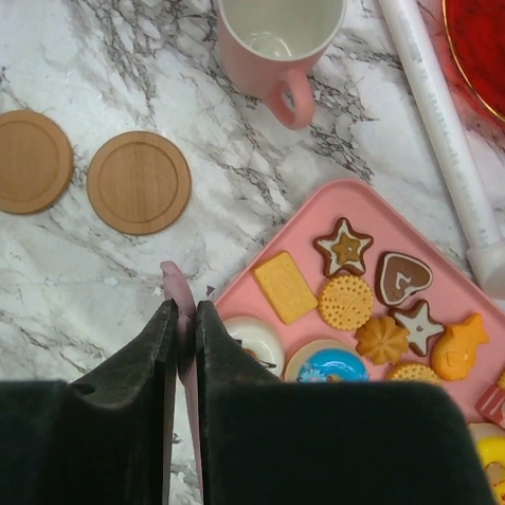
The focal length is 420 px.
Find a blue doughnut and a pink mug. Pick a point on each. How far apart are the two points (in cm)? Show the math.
Blue doughnut: at (339, 364), depth ≈ 33.6 cm
Pink mug: at (273, 38), depth ≈ 35.3 cm
Difference across the image ≈ 27.9 cm
Depth difference = 35.3 − 33.6 = 1.7 cm
Total distance = √(difference across the image² + depth difference²) = √(27.9² + 1.7²) = 28.0 cm
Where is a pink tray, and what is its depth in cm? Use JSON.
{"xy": [452, 295], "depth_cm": 36.4}
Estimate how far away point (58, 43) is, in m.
0.364
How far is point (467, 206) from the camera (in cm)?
34.3
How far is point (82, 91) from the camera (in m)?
0.364
